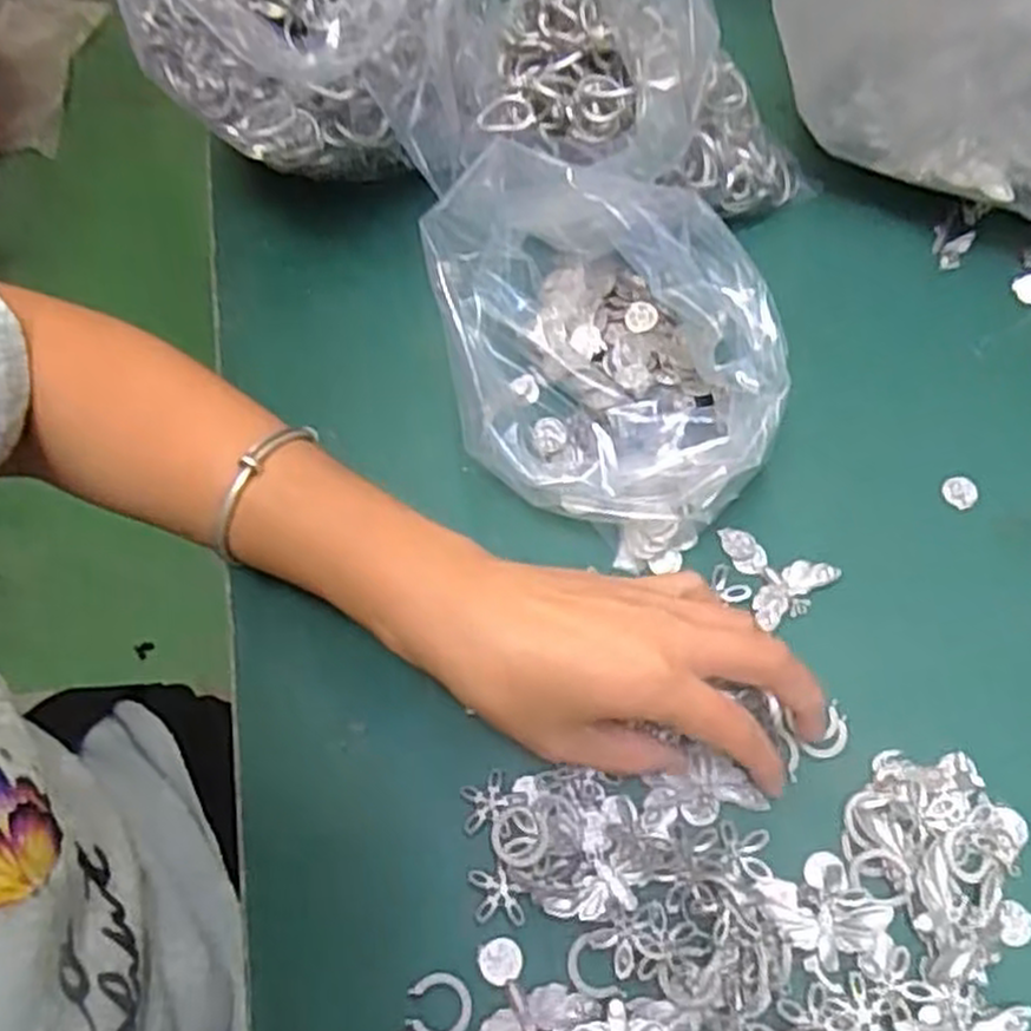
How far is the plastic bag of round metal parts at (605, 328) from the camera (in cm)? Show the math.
Opposite edges: (619, 175), (619, 567)
Real span ≈ 16.6 cm
Apparent span = 567 - 175 = 392 px
Focal length ≈ 910 px
Distance = focal length × real span / apparent span = 910 × 16.6 / 392 = 38.5 cm
